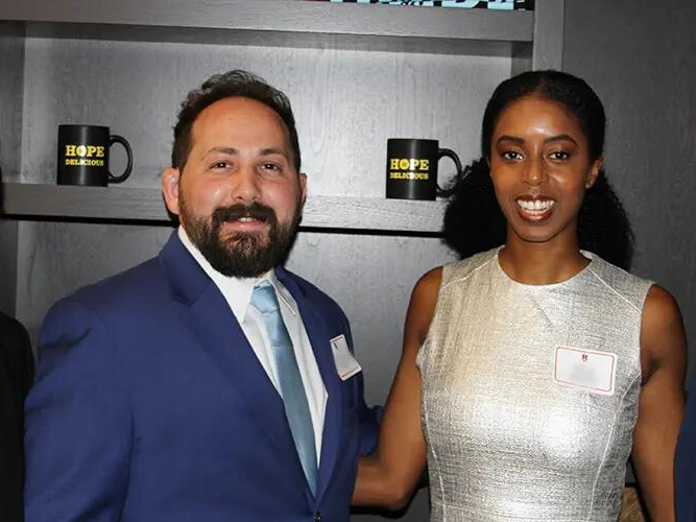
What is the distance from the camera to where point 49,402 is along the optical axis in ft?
6.42

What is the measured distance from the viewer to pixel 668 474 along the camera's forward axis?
2329 millimetres

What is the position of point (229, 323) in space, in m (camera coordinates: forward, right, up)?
(2.10, -0.23, -0.12)

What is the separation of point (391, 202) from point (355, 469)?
2.37 ft

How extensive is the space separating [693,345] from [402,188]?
850 mm

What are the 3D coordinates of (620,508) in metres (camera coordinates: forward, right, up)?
(2.49, 0.62, -0.57)

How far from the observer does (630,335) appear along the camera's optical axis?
235cm

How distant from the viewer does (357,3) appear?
8.82 ft

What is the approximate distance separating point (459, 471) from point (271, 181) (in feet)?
2.48

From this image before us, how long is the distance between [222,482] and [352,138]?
139 cm

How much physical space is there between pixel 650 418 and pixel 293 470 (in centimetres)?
81

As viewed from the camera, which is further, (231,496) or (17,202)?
(17,202)

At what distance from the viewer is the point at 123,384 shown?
1963 millimetres

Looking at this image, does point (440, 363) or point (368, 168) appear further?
point (368, 168)

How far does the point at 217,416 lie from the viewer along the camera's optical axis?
2.02m

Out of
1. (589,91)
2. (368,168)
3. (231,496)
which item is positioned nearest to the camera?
(231,496)

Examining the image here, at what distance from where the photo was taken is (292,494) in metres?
2.06

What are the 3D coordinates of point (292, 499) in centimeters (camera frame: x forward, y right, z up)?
(205, -10, -45)

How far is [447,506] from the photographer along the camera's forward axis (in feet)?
7.85

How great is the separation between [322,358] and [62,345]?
0.56m

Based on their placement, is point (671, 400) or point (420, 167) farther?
point (420, 167)

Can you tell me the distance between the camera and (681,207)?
2.77m

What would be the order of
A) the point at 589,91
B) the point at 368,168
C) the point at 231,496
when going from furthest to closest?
1. the point at 368,168
2. the point at 589,91
3. the point at 231,496
